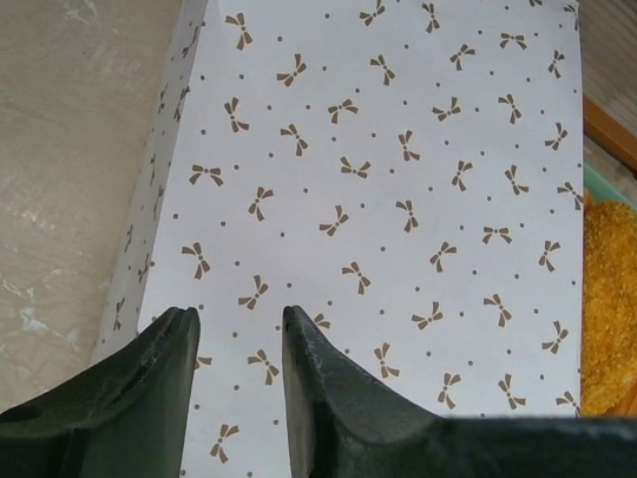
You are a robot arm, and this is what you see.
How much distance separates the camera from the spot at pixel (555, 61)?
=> 12.8 inches.
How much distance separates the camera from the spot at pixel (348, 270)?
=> 10.9 inches.
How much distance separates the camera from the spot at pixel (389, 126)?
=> 11.5 inches.
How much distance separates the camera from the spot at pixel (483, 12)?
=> 12.4 inches.
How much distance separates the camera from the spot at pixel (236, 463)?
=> 9.5 inches.
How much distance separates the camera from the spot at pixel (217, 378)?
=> 9.5 inches.
